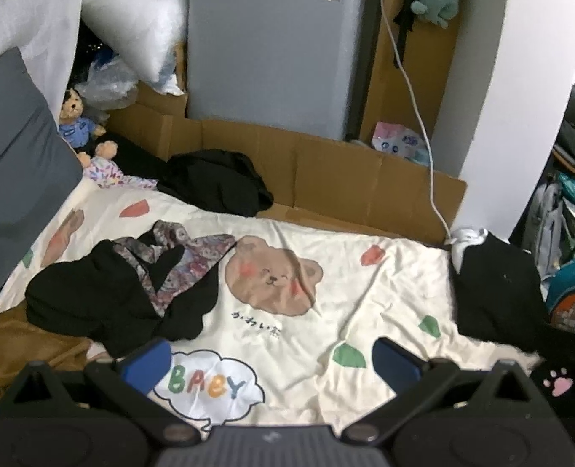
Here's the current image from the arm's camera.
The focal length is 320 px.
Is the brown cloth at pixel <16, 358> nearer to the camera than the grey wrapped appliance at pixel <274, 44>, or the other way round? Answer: the brown cloth
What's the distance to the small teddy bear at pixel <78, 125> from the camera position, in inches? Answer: 29.1 inches
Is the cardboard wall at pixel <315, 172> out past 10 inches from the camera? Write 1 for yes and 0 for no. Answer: 1
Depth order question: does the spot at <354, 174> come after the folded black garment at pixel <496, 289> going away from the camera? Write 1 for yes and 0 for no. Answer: 1
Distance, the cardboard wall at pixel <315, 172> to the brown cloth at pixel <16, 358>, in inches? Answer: 31.6 inches
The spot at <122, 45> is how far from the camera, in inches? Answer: 26.3 inches
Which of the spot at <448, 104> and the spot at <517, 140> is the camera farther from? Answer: the spot at <448, 104>
